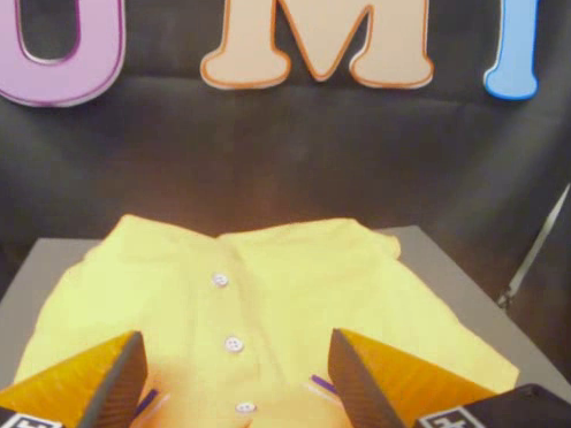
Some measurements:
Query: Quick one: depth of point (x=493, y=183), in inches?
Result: 25.3 in
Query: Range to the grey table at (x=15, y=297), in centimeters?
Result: 22.0 cm
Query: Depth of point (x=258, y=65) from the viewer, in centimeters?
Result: 44.0 cm
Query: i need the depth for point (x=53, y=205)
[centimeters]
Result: 51.6 cm
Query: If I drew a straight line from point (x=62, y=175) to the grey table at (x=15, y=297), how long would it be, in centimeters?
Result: 33.5 cm
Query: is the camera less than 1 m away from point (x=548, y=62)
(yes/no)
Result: Yes
